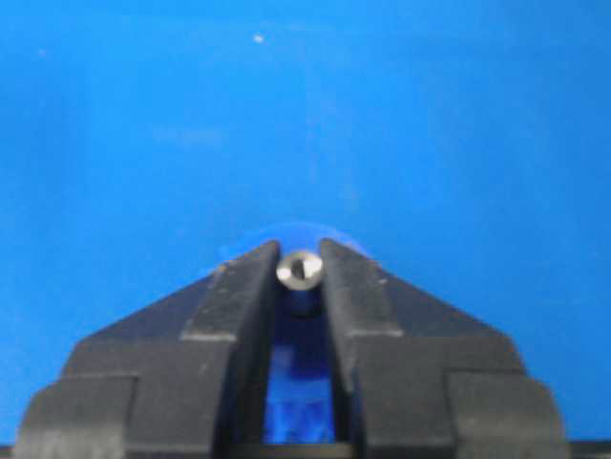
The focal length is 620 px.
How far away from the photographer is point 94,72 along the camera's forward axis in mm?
250

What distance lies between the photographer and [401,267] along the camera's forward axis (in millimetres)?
230

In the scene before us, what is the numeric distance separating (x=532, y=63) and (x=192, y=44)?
15.7 centimetres

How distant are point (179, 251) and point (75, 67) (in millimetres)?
93

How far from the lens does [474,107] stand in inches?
10.66

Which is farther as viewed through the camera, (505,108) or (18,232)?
(505,108)

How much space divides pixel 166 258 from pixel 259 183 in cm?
4.6

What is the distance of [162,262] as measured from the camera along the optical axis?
217 millimetres

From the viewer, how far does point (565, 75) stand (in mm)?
290

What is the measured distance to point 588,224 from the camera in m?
0.25

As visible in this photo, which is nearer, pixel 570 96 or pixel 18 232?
pixel 18 232

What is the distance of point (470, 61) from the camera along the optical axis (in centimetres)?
28.4

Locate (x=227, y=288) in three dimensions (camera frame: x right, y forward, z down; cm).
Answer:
(-1.3, 11.3, 0.9)

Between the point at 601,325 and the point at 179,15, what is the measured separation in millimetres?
214

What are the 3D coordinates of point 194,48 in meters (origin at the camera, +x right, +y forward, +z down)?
(-0.046, 0.263, -0.081)

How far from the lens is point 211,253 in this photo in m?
0.22

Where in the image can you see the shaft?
(299, 269)

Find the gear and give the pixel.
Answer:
(295, 233)
